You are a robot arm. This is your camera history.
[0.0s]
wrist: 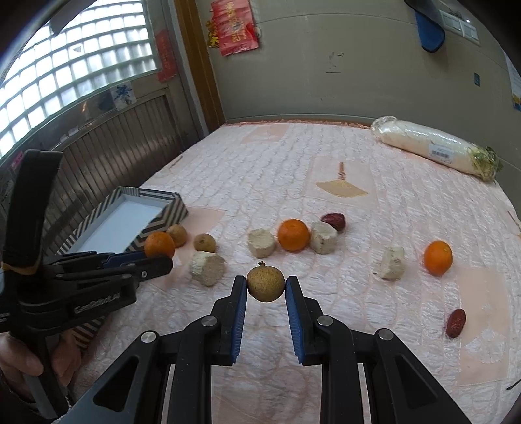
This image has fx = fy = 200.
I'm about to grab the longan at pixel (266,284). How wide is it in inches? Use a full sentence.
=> For the longan at pixel (266,284), the width is 0.9in.
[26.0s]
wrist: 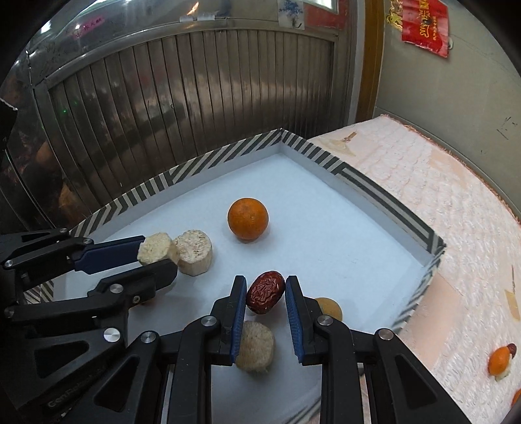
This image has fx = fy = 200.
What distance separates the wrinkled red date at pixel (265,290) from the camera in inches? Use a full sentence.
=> The photo places the wrinkled red date at pixel (265,290) at a depth of 4.5in.
